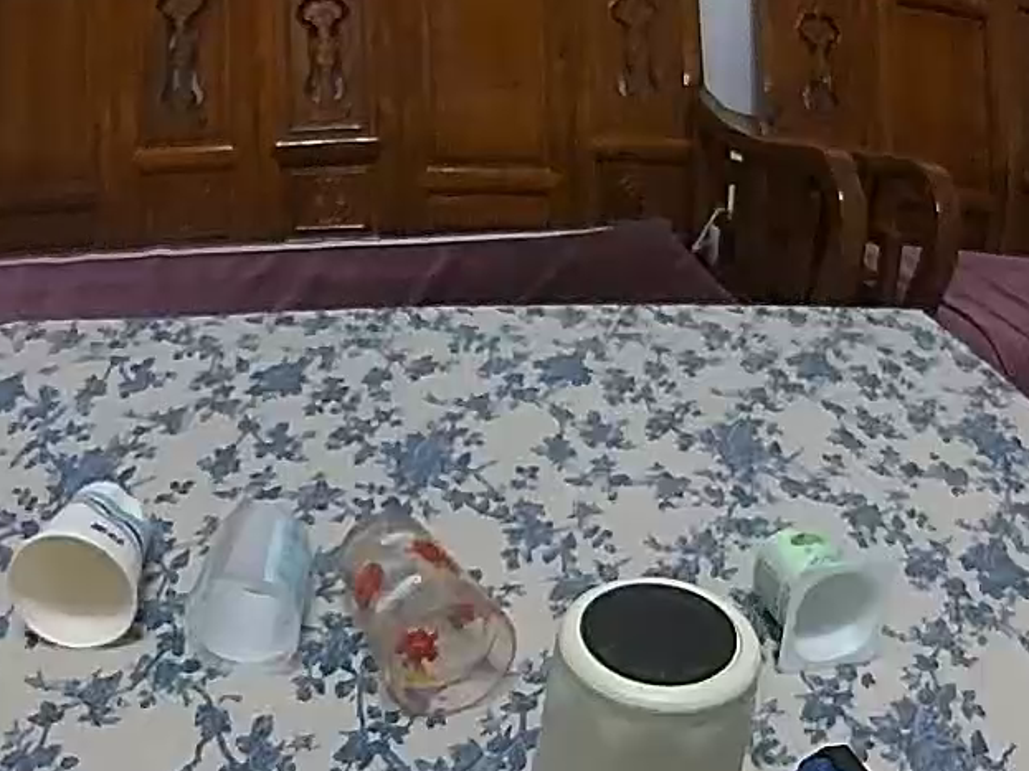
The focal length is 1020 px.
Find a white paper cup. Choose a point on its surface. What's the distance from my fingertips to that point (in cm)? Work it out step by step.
Where the fingertips would meet: pixel (378, 743), depth ≈ 13.1 cm
White paper cup: pixel (73, 581), depth ≈ 51.4 cm
Forward = object depth − fingertip depth = 51.4 − 13.1 = 38.3 cm
Right of the fingertips ≈ -16.0 cm
Down from the fingertips ≈ 1.9 cm
Distance = √(forward² + right² + down²) = √(38.3² + (-16.0)² + 1.9²) = 41.6 cm
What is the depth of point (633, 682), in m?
0.31
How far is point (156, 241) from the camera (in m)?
1.55
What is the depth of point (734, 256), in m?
1.32
